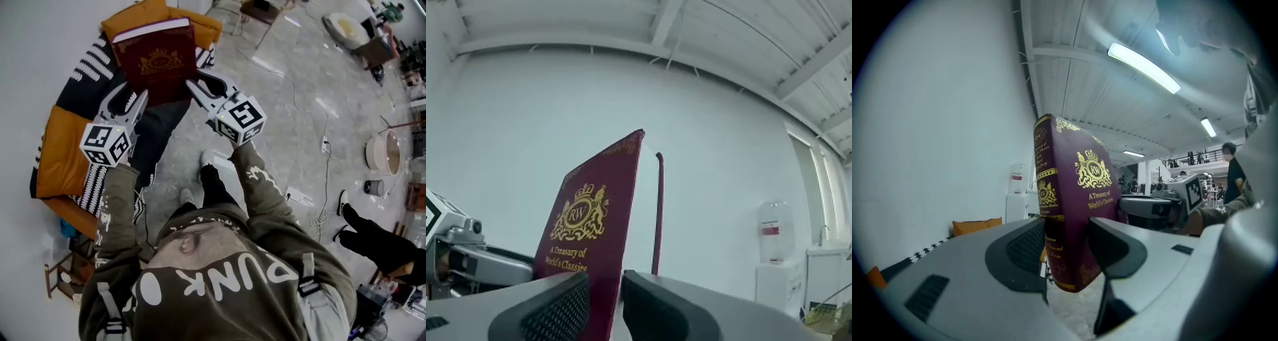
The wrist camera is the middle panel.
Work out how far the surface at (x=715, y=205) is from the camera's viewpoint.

Roughly 116.5 cm from the viewpoint.

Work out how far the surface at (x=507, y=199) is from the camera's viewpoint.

Roughly 75.1 cm from the viewpoint.

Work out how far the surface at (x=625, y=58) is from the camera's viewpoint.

Roughly 147.7 cm from the viewpoint.

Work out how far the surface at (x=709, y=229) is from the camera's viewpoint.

Roughly 108.0 cm from the viewpoint.

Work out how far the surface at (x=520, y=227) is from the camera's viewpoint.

Roughly 72.3 cm from the viewpoint.

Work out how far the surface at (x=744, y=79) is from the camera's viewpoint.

Roughly 168.4 cm from the viewpoint.

